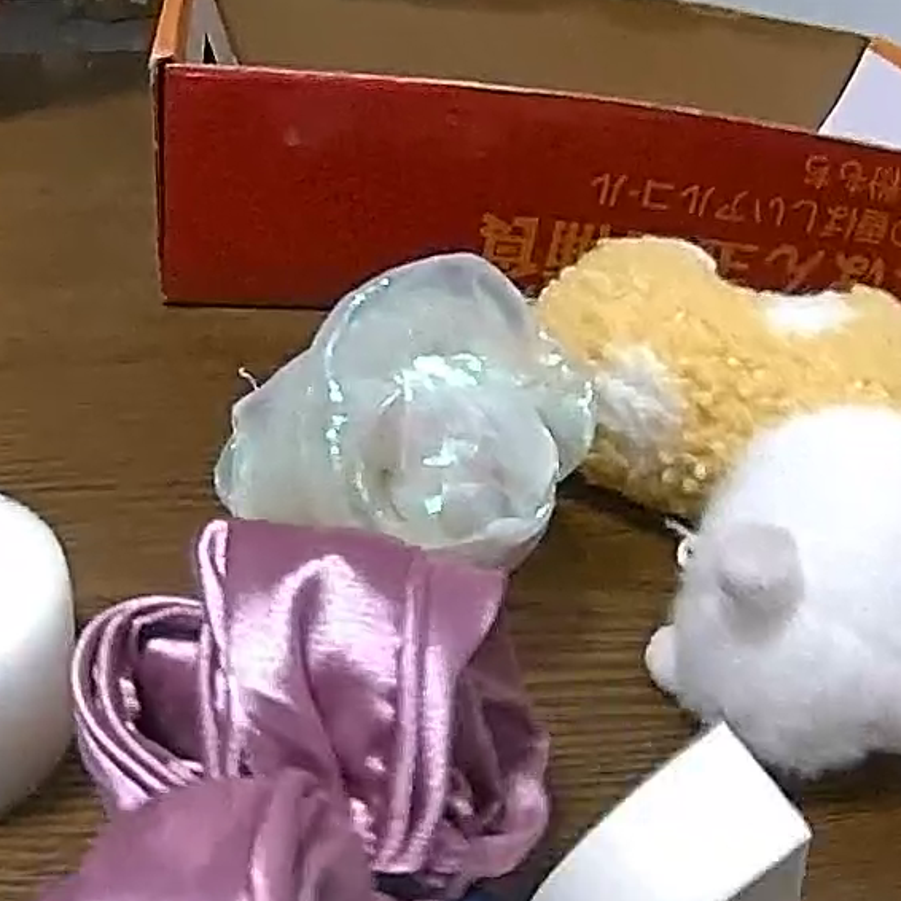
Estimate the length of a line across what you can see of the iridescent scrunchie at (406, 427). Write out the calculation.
Actual span ≈ 5.8 cm
Edge pixels: (276, 371), (591, 433)
Apparent span = √((591 − 276)² + (433 − 371)²) = 321 px
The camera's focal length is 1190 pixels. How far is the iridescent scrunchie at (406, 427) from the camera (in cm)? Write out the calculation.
Depth = focal length × actual span / apparent span = 1190 × 5.8 / 321 = 21.5 cm
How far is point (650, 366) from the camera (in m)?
0.235
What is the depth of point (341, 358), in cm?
20.0
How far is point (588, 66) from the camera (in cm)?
49.4
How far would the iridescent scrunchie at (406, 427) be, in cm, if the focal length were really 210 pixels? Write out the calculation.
Depth = focal length × actual span / apparent span = 210 × 5.8 / 321 = 3.8 cm
